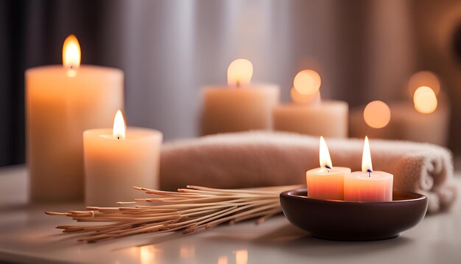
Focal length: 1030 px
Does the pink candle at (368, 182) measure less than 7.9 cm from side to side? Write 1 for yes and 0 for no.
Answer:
1
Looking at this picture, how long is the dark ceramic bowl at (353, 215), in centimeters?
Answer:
11.2 cm
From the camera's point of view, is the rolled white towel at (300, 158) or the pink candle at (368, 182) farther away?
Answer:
the rolled white towel
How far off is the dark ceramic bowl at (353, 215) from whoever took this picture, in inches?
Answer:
32.5 in
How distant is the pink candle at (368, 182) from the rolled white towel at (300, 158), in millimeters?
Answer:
159 mm
